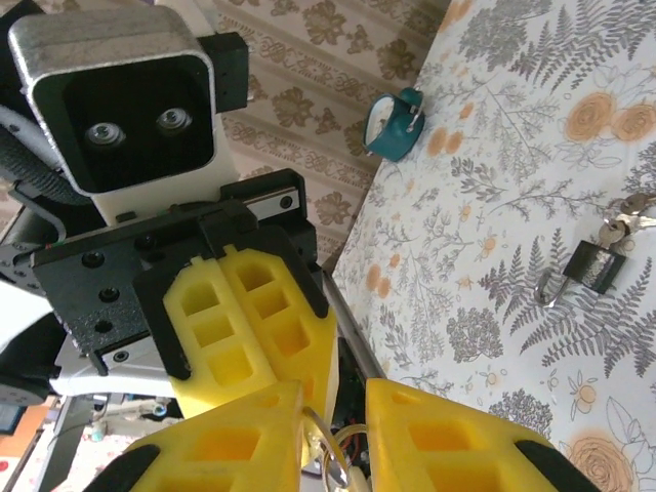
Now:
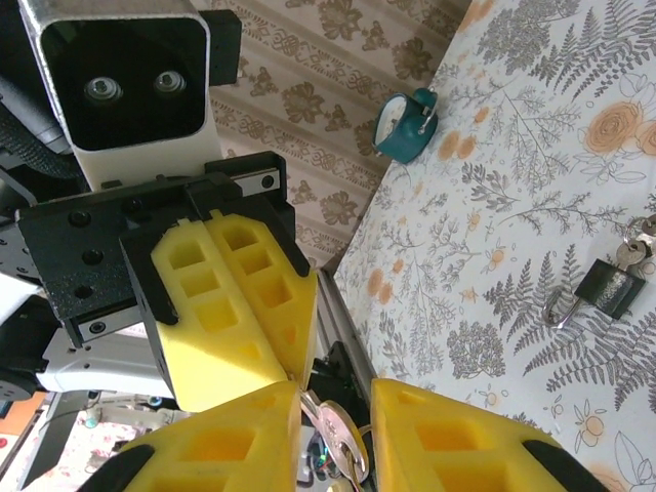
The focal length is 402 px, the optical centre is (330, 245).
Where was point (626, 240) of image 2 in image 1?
[607, 220]
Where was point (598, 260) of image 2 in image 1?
[582, 241]
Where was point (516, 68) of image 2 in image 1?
[496, 64]
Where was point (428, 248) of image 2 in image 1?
[423, 241]
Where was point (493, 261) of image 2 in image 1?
[486, 249]
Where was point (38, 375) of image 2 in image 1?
[51, 381]
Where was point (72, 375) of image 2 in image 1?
[85, 379]
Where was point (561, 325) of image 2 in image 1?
[552, 304]
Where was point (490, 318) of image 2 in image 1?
[486, 303]
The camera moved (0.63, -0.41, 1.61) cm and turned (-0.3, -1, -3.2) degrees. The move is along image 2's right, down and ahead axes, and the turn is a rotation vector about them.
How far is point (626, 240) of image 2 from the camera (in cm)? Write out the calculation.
In image 1: (607, 220)
Lens distortion: small
Corrected for the turn = (607, 220) rotated by (0.3, 1, 3.2) degrees = (619, 233)
Disparity in x = 619 − 626 = -7 px, too small to triangulate
Depth ≈ 25.4 cm
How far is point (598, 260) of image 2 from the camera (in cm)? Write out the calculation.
In image 1: (582, 241)
Lens distortion: small
Corrected for the turn = (582, 241) rotated by (0.3, 1, 3.2) degrees = (592, 253)
Disparity in y = 253 − 260 = -7 px, too small to triangulate
Depth ≈ 25.9 cm
